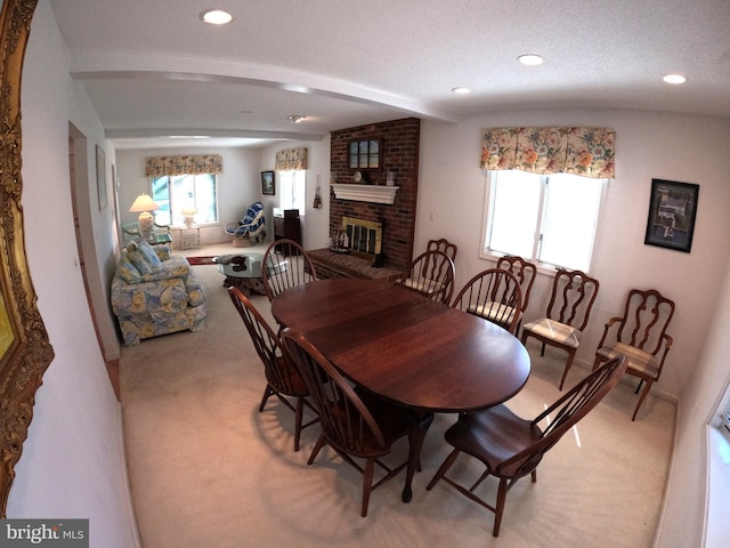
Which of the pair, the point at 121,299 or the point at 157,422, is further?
the point at 121,299

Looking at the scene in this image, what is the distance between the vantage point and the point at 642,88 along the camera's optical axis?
2230 millimetres

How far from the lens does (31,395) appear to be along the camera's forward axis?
806 mm

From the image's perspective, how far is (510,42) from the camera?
1758 mm

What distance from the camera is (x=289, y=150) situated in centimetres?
734

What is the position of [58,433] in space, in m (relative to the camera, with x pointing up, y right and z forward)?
(-0.46, -0.88, 1.06)

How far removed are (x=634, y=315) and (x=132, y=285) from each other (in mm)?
4409

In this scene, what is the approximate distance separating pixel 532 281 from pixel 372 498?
7.82ft

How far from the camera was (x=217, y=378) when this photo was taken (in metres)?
2.94

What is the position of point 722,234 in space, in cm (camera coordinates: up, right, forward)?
(28, 251, 260)

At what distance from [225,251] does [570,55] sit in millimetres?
7191

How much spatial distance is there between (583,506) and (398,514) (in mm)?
970

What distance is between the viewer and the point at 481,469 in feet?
6.95

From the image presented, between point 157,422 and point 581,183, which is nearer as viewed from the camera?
point 157,422

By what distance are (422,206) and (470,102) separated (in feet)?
4.90

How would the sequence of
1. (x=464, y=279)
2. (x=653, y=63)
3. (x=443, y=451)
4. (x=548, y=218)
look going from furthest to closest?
(x=464, y=279), (x=548, y=218), (x=443, y=451), (x=653, y=63)

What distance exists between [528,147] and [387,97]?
4.66ft

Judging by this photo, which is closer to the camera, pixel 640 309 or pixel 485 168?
pixel 640 309

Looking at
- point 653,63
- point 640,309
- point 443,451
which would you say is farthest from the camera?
point 640,309

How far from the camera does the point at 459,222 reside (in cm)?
414

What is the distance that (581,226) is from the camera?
3.34 meters

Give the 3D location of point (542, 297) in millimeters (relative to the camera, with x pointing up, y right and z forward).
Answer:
(-226, 1715, 3574)

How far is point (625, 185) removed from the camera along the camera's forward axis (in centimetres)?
298
